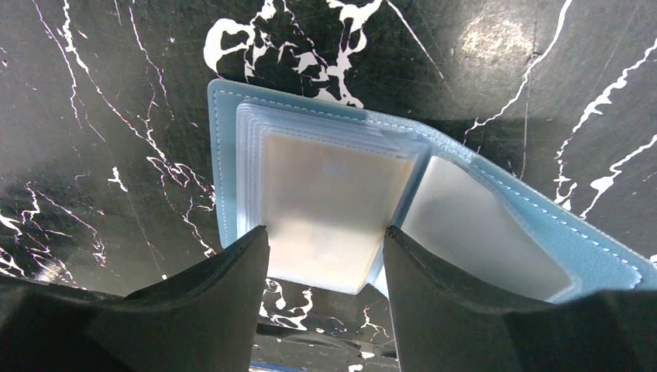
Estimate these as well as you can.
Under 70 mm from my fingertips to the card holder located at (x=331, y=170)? Yes
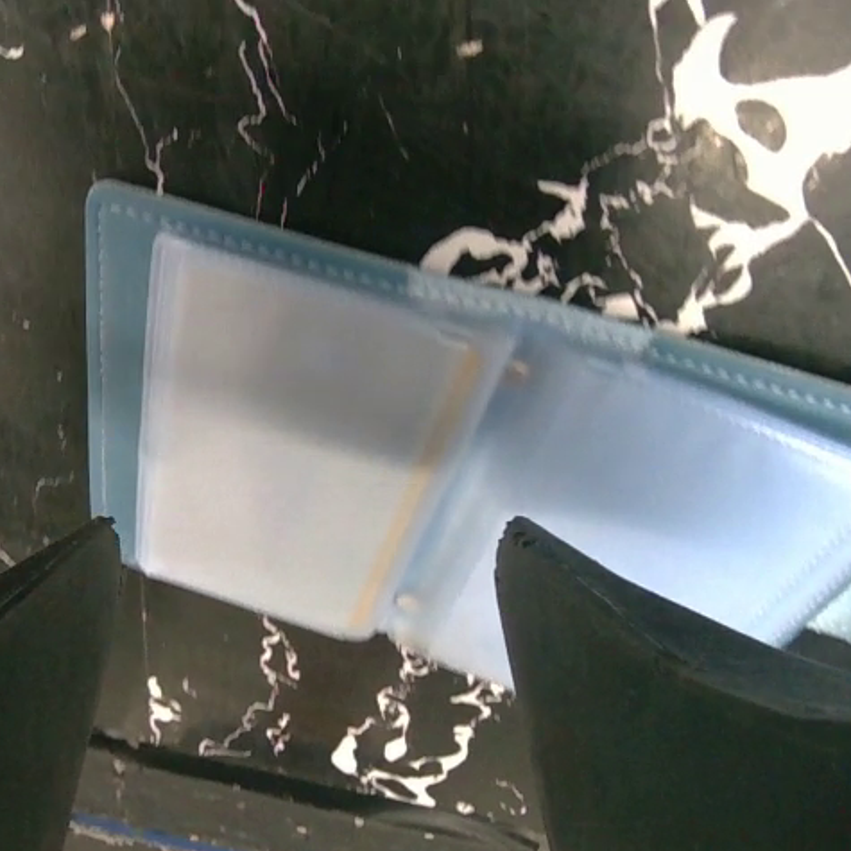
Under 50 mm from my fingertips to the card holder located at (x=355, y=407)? Yes
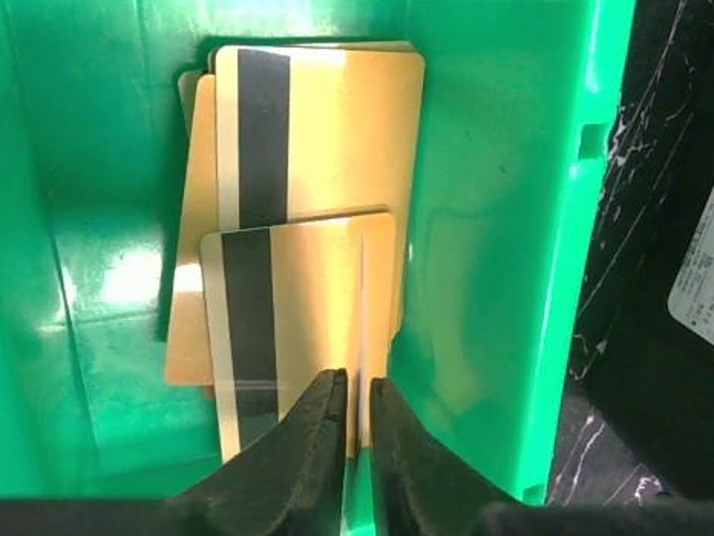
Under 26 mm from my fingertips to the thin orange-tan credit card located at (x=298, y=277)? No
